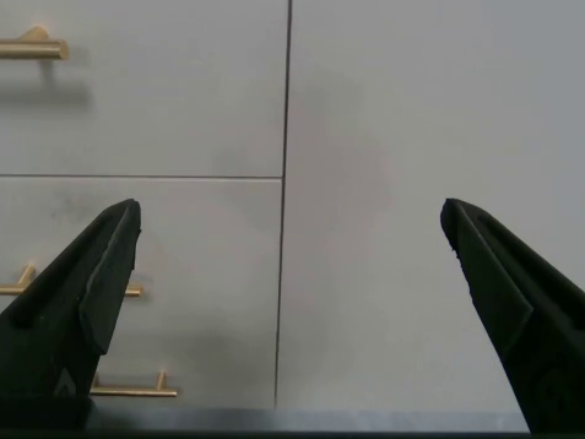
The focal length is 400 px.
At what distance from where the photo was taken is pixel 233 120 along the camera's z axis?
28.4 cm

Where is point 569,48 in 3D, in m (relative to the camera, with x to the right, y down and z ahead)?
(0.175, -0.109, 0.262)

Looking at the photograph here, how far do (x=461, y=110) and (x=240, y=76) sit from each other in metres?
0.16

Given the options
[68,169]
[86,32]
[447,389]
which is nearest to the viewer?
[86,32]

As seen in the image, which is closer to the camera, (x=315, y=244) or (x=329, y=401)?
(x=315, y=244)

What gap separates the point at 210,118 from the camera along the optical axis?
11.07 inches

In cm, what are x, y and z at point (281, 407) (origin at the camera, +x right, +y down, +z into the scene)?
(-1.9, 30.8, 64.9)

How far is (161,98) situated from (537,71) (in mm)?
253

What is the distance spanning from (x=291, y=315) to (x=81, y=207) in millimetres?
255

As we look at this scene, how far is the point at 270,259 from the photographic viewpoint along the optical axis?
39.3 centimetres

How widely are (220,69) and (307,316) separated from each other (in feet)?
1.00

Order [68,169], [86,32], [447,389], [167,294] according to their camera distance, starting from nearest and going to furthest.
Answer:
[86,32] < [68,169] < [167,294] < [447,389]

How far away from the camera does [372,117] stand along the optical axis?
0.949 ft

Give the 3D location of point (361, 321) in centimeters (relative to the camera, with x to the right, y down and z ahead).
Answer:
(8.1, 12.3, 48.2)

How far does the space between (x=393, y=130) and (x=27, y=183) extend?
29.2cm

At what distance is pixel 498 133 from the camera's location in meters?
0.31

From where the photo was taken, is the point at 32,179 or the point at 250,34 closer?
the point at 250,34

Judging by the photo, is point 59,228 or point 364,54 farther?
point 59,228

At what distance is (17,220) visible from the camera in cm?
33.6

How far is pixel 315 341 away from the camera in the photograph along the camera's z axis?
50.7 cm

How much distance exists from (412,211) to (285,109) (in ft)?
0.50

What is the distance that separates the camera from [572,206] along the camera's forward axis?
36.8 centimetres

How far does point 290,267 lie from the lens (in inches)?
15.89
